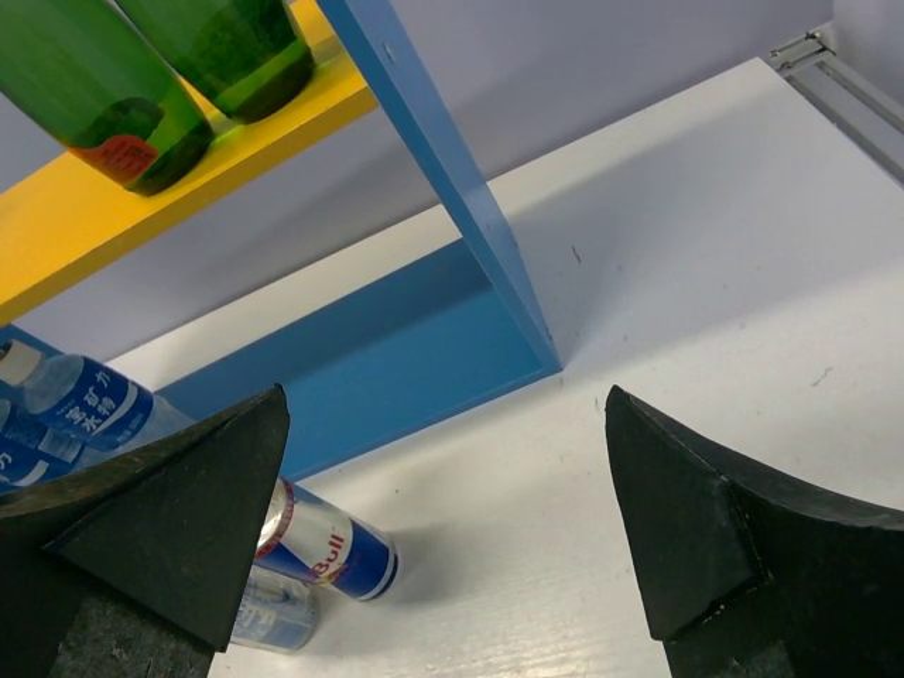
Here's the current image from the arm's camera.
Compute the lateral displacement of the Red Bull can seen at column 322, row 544 from the center of the fingertips. Answer in inches. Answer in a sentence. Taken left-right from the claw, the Red Bull can seen at column 322, row 544 is located 3.3 inches left.
Would the Red Bull can seen at column 322, row 544 remain out ahead of the end effector after it moves 4 inches forward? no
